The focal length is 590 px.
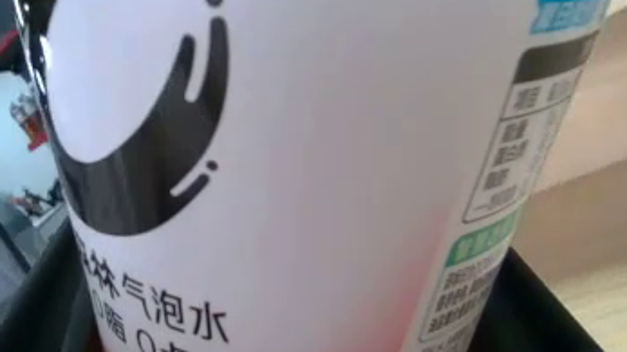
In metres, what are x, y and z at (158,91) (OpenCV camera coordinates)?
(-0.015, -0.008, 0.058)

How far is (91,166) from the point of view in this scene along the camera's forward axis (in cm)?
6.6

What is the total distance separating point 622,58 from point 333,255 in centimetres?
50.9

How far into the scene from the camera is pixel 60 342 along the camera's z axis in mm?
81

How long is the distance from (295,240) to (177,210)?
0.013 metres

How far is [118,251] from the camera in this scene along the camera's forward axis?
0.228 feet

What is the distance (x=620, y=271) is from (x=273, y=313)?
1.488 feet

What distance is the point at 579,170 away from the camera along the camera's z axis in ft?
1.840

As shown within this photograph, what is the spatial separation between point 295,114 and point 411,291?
27 millimetres

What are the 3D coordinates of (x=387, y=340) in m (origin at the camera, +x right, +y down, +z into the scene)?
(0.009, 0.020, 0.073)

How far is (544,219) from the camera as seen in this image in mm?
561

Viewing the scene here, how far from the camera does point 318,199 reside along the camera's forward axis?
0.204ft

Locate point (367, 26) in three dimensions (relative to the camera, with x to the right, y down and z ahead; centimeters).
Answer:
(0.5, -1.3, 5.5)

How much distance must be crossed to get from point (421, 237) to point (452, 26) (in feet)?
0.075

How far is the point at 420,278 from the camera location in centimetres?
7.0

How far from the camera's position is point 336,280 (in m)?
0.067

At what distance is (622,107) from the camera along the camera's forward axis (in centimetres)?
52.6
